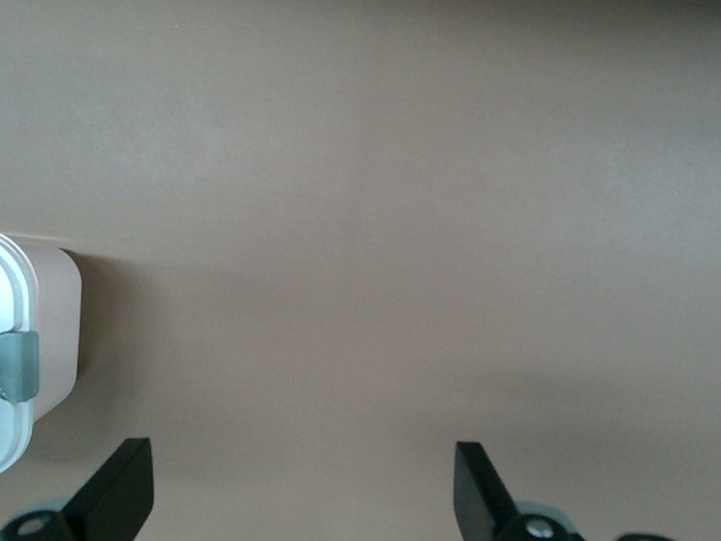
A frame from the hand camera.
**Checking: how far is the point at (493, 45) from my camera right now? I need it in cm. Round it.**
I'd estimate 58 cm.

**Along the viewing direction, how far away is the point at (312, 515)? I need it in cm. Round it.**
62 cm, roughly.

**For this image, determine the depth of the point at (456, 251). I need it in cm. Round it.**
It's about 60 cm away.

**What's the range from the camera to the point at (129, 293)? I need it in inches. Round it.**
That's 24 in.

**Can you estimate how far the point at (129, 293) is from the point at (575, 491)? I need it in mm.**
Roughly 584 mm.

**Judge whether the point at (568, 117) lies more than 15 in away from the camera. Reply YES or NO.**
YES

